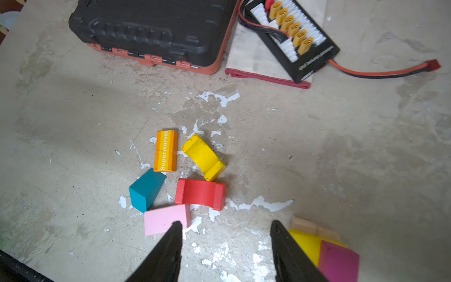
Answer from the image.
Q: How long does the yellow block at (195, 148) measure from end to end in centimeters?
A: 6 cm
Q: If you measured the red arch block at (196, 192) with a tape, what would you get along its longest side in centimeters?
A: 6 cm
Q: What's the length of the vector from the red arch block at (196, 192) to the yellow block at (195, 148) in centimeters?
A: 6 cm
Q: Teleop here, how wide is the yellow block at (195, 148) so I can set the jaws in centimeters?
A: 3 cm
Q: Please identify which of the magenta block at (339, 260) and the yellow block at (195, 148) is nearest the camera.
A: The magenta block
